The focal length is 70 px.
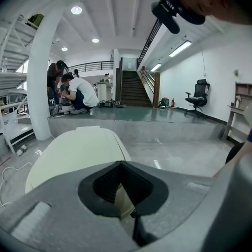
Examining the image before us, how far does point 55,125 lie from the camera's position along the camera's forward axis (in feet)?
2.694

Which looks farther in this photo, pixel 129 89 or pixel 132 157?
pixel 129 89

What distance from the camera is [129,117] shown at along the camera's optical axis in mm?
964

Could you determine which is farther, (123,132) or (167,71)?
(167,71)

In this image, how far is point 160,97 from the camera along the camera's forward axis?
416.1cm

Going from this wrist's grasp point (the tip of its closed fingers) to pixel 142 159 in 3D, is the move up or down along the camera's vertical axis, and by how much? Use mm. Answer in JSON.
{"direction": "down", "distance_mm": 269}

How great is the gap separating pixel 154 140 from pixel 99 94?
2.035 meters

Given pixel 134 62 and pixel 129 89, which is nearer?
pixel 129 89

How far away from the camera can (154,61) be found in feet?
10.079

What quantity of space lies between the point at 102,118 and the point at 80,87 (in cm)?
64.3

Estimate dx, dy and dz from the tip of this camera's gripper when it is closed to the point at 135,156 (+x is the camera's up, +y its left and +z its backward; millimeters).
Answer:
(-252, -89, -602)

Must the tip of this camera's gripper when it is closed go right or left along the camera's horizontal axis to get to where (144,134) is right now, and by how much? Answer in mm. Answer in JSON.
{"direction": "right", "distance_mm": 237}

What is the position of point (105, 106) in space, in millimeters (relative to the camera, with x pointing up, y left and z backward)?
(543, 566, -1976)

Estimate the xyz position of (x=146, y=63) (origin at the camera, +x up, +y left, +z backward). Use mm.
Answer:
(3364, -1125, -3208)

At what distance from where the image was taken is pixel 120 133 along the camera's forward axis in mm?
901

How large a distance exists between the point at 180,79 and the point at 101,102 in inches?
130.37

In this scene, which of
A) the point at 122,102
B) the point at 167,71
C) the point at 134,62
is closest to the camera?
the point at 122,102

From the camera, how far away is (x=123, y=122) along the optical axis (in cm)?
85.6

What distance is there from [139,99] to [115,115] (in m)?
2.105

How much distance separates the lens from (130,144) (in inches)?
35.65

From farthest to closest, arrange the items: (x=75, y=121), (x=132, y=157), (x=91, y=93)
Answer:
1. (x=91, y=93)
2. (x=75, y=121)
3. (x=132, y=157)

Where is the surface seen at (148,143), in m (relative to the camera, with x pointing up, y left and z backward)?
(-0.234, -0.292, -0.932)

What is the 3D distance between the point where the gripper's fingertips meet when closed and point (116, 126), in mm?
768

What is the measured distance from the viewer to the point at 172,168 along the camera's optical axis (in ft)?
1.812

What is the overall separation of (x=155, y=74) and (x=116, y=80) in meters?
1.333

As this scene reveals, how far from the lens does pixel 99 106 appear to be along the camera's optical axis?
196.3 cm

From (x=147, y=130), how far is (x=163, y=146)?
0.309m
